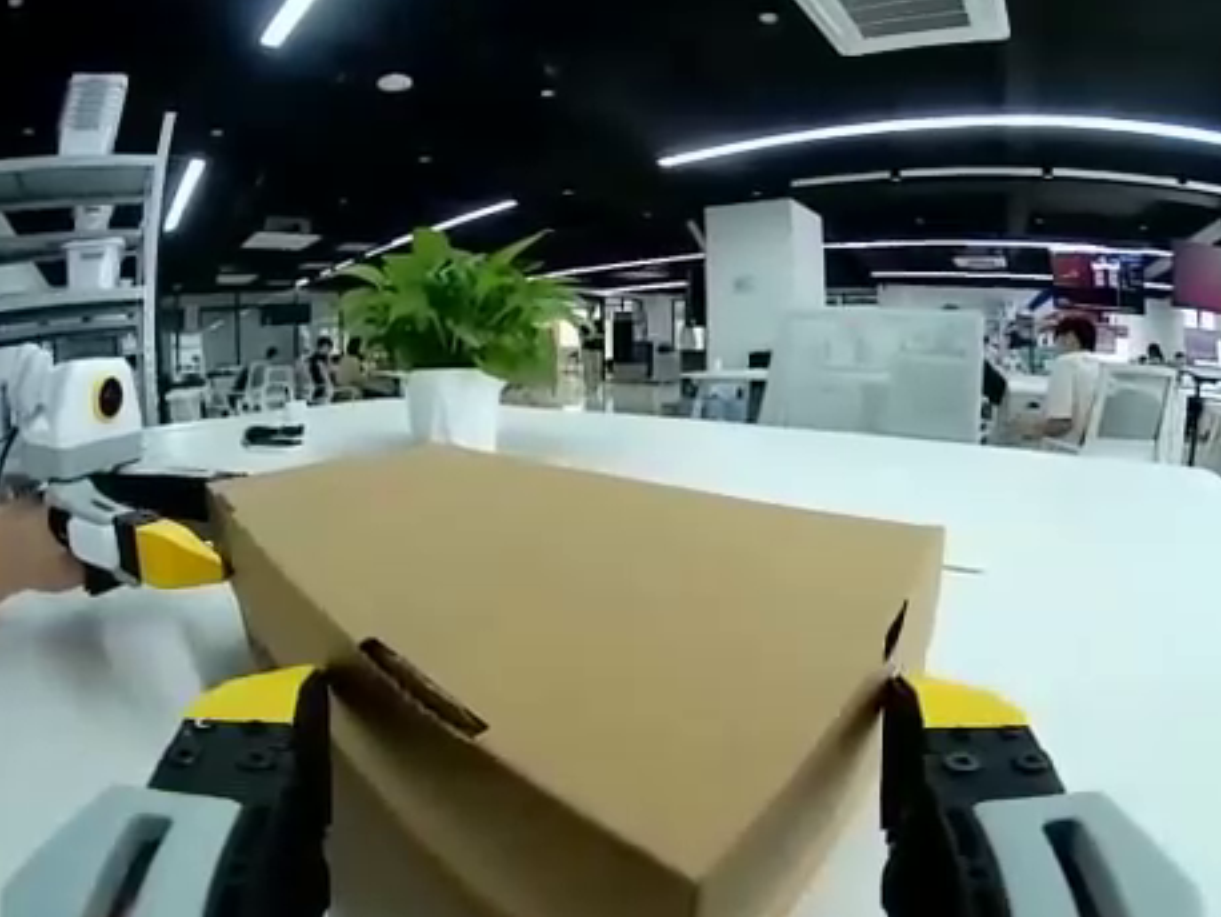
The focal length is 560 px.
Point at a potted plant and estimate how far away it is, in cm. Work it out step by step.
Pixel: (462, 318)
Opposite edges: (402, 369), (551, 280)
Span in the image = √((551 - 402)² + (369 - 280)²) = 174 px
Actual span ≈ 24.8 cm
Distance from the camera = focal length · actual span / span in the image = 560 · 24.8 / 174 = 79.8 cm
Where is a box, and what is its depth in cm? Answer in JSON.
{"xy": [609, 683], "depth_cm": 9.3}
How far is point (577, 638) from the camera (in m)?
0.108
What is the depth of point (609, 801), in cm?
6.5
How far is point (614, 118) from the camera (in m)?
3.454
